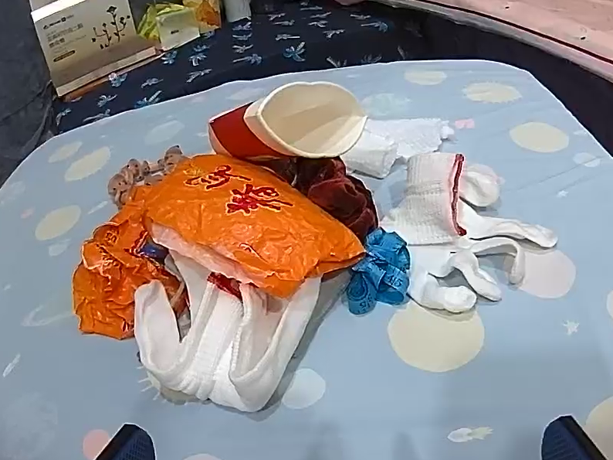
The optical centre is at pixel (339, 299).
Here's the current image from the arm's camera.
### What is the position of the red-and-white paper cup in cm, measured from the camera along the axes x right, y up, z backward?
(-2.7, 9.4, -26.6)

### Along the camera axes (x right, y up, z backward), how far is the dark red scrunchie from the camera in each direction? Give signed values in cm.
(-0.5, 5.5, -27.2)

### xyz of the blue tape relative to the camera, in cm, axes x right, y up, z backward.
(2.0, 0.7, -26.5)

